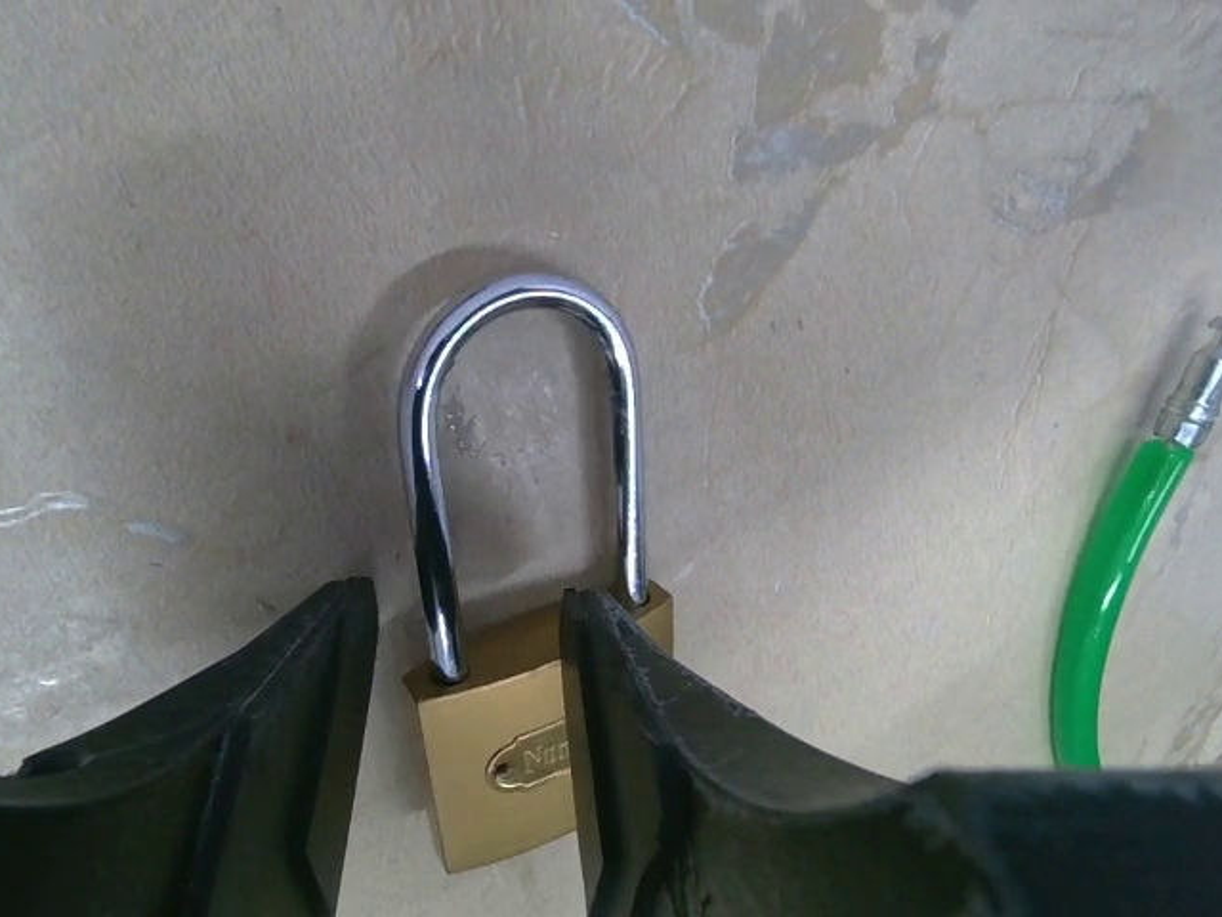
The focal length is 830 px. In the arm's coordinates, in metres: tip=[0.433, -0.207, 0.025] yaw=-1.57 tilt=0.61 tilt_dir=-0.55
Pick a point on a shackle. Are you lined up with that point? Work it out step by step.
Shackle: pixel (529, 291)
Spot straight below the gripper: (466, 594)
Gap right in the picture ≈ 0.012 m
Gap up in the picture ≈ 0.053 m
Picture right, in the arm's axes = (cos(yaw), sin(yaw)) = (cos(-1.57), sin(-1.57)) = (0.001, -1.000)
Picture up, in the arm's axes = (-sin(yaw), cos(yaw)) = (1.000, 0.001)
Move = gap right * picture right + gap up * picture up = 0.012 * (0.001, -1.000) + 0.053 * (1.000, 0.001) = (0.053, -0.012) m
Target = tip + move = (0.433, -0.207) + (0.053, -0.012) = (0.486, -0.219) m
Distance to move = sqrt(0.053^2 + (-0.012)^2) = 0.054 m
Lined up (within 0.02 m)? 0.054 >= 0.02, so no
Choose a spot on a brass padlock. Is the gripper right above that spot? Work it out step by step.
Brass padlock: pixel (484, 688)
Spot straight below the gripper: (466, 594)
Gap right in the picture ≈ 0.001 m
Gap up in the picture ≈ -0.017 m
Picture right, in the arm's axes = (cos(yaw), sin(yaw)) = (cos(-1.57), sin(-1.57)) = (0.001, -1.000)
Picture up, in the arm's axes = (-sin(yaw), cos(yaw)) = (1.000, 0.001)
Move = gap right * picture right + gap up * picture up = 0.001 * (0.001, -1.000) + (-0.017) * (1.000, 0.001) = (-0.017, -0.001) m
Target = tip + move = (0.433, -0.207) + (-0.017, -0.001) = (0.416, -0.208) m
Distance to move = sqrt((-0.017)^2 + (-0.001)^2) = 0.017 m
Lined up (within 0.02 m)? 0.017 < 0.02, so yes
